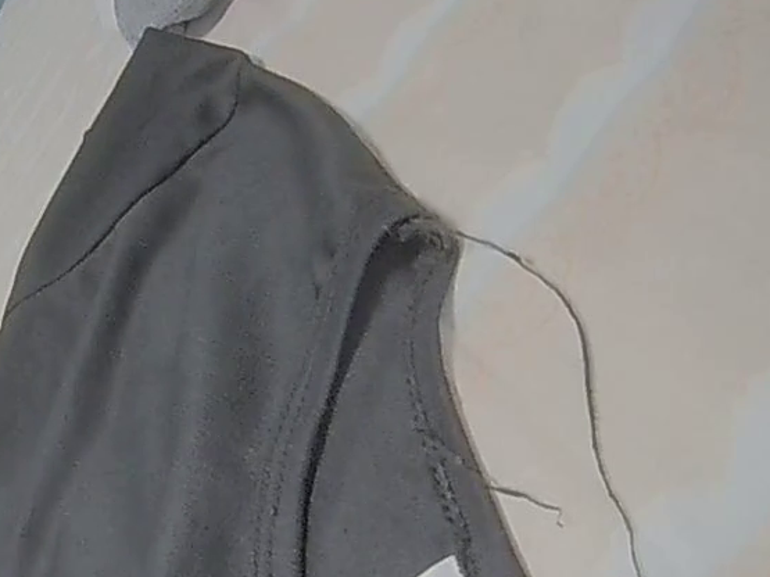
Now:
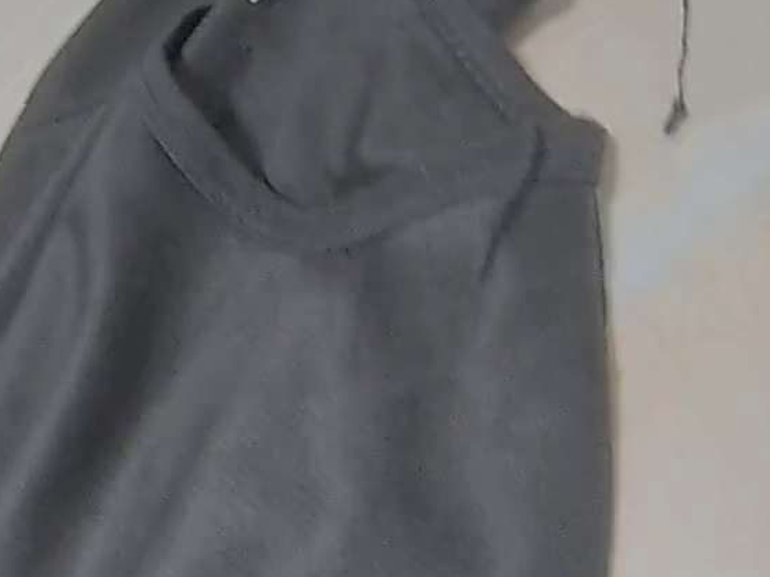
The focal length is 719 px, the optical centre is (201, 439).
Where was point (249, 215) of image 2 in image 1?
[191, 339]
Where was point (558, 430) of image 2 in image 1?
[408, 438]
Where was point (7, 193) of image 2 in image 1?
[16, 356]
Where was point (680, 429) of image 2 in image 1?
[486, 415]
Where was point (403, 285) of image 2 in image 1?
[297, 365]
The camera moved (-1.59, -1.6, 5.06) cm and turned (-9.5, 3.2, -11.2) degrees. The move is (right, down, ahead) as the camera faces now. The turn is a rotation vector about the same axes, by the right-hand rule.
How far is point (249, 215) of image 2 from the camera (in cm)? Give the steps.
In image 1: (191, 339)
Lens distortion: small
Corrected for the turn = (191, 339) rotated by (9.5, -3.2, 11.2) degrees = (182, 210)
Shift in x = 182 - 249 = -67 px
Pixels from centre = 182 - 201 = -19 px
Depth = (focal length × move right - pixels from centre × move ahead) / shift = (719 × (-1.59) - (-19) × 5.06) / (-67) = (-1143.21 - (-96.14)) / (-67) = -1047.07 / (-67) = 15.6 cm
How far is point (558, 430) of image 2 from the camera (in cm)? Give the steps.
In image 1: (408, 438)
Lens distortion: too large to triangulate
Depth ≈ 10.1 cm
